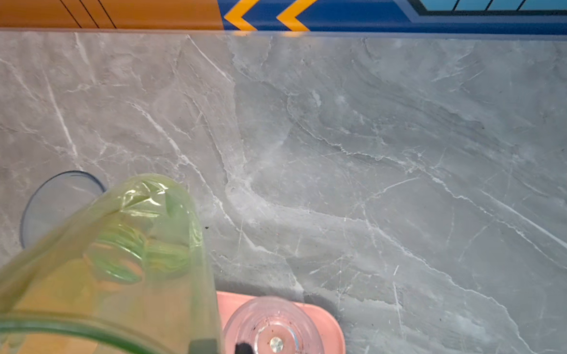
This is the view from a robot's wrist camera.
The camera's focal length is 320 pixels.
What's the z-distance of the spot at pixel <286, 189> from the camera?
A. 80.4cm
B. 40.8cm
B. 40.8cm
30cm: is the spot at pixel <387, 90> farther than that from the camera?
A. No
B. Yes
B. Yes
The spot at pixel <515, 66> — depth?
A. 75.0cm
B. 45.6cm
B. 45.6cm
The spot at pixel <337, 50> and the spot at pixel <515, 66>: distance?
A. 13.0cm
B. 21.5cm
C. 4.8cm
D. 7.9cm
B. 21.5cm
